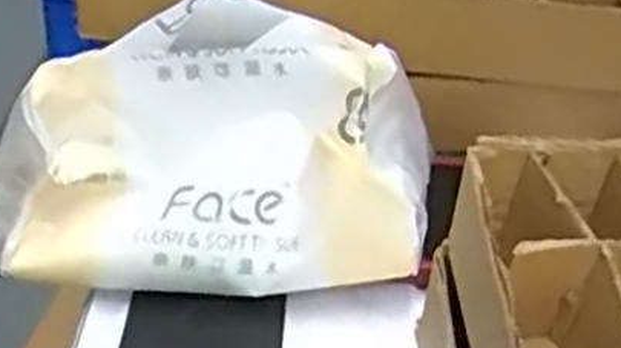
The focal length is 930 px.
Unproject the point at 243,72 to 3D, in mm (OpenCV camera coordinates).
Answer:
(-25, -38, 348)

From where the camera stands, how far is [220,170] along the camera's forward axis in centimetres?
35.6

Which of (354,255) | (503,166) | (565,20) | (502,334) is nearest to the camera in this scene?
(502,334)

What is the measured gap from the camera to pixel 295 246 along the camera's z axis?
1.148 ft

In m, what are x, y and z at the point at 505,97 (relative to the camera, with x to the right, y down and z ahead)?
(0.096, -0.038, 0.451)

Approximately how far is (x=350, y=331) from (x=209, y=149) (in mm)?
90

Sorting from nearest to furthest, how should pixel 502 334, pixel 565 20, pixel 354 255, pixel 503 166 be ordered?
pixel 502 334
pixel 503 166
pixel 354 255
pixel 565 20

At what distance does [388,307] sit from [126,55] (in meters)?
0.14

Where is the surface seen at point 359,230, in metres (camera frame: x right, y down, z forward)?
(0.018, 0.020, 0.337)

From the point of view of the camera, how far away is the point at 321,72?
33.7cm

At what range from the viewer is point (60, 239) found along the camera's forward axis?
0.35m

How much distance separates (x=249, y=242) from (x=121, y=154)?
6.1cm

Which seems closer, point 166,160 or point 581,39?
point 166,160

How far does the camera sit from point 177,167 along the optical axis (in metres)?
0.36

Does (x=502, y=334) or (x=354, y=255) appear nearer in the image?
(x=502, y=334)

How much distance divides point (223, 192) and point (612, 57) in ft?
0.66

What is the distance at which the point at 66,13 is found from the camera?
59.81 inches

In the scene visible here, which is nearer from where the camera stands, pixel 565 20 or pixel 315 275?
pixel 315 275

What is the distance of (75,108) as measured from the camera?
369 mm

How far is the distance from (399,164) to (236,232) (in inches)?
2.83

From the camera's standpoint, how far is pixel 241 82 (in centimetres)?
35.0

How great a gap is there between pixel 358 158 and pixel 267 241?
0.161 feet

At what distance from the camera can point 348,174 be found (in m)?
0.34
